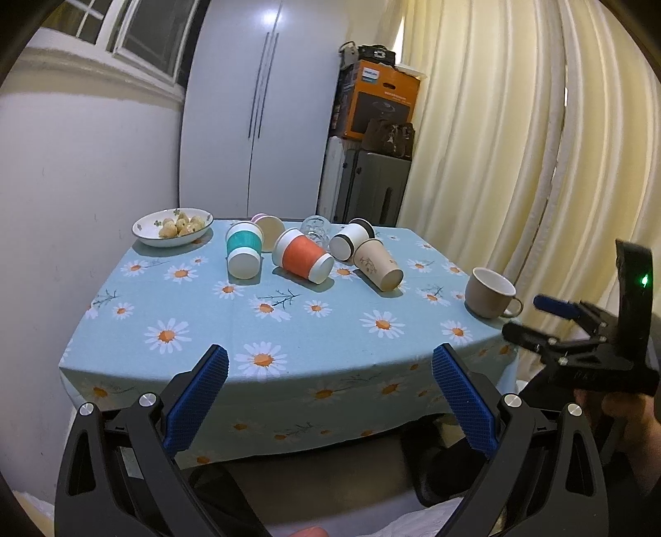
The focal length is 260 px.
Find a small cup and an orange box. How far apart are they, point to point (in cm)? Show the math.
Small cup: at (372, 258), depth: about 45.8 cm
Orange box: at (370, 90), depth: about 123.2 cm
Offset across the image: about 110.5 cm
Depth offset = 123.2 - 45.8 = 77.4 cm
Total distance = sqrt(offset across the image^2 + depth offset^2) = sqrt(110.5^2 + 77.4^2) = 134.9 cm
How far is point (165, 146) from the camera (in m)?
1.13
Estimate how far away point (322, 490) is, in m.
0.45
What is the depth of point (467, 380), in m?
0.08
